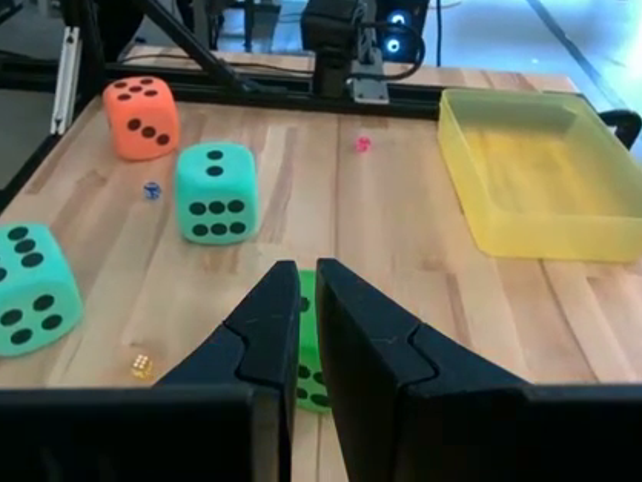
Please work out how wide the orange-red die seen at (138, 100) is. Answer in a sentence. The orange-red die seen at (138, 100) has a width of 80 mm.
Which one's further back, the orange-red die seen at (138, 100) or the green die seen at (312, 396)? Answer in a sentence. Depth comparison of the orange-red die seen at (138, 100) and the green die seen at (312, 396): the farther is the orange-red die.
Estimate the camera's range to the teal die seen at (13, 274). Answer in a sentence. In camera coordinates, the teal die seen at (13, 274) has a depth of 387 mm.
